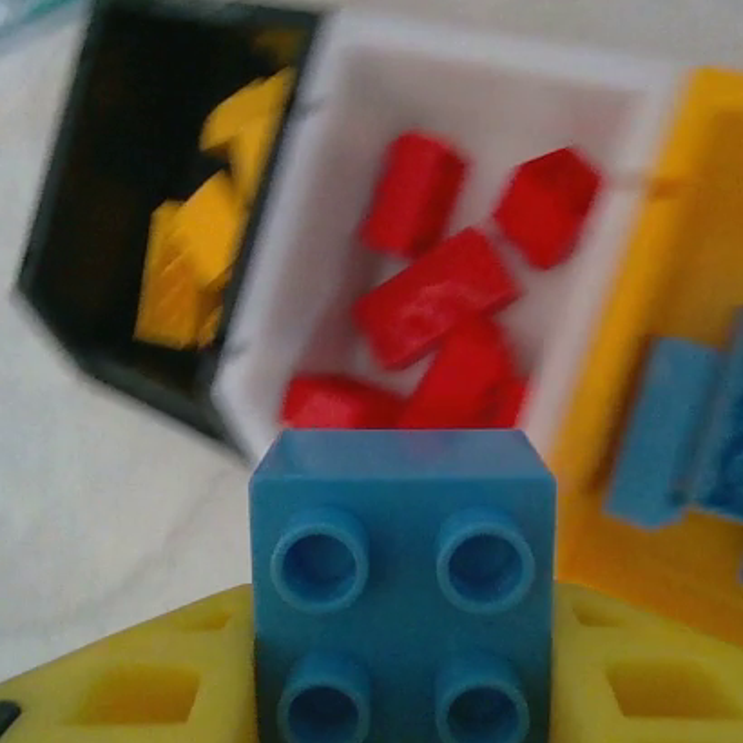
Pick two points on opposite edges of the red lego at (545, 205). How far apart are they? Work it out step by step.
True span: about 4.2 cm
Opposite edges: (524, 253), (571, 147)
Span in pixels = sqrt((571 - 524)^2 + (253 - 147)^2) = 116 px
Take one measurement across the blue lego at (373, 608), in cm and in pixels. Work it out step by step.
True span: about 3.0 cm
Opposite edges: (254, 608), (551, 608)
Span in pixels = 551 - 254 = 297 px
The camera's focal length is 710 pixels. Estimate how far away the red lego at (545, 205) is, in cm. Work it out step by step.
Depth = focal length * true span / span in pixels = 710 * 4.2 / 116 = 25.7 cm
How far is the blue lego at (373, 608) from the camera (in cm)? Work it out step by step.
Depth = focal length * true span / span in pixels = 710 * 3.0 / 297 = 7.2 cm
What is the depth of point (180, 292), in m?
0.339
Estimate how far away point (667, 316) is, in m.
0.261
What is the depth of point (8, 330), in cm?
43.0
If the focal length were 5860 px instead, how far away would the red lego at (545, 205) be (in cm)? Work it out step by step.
Depth = focal length * true span / span in pixels = 5860 * 4.2 / 116 = 212.2 cm
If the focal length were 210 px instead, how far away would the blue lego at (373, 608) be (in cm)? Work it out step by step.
Depth = focal length * true span / span in pixels = 210 * 3.0 / 297 = 2.1 cm
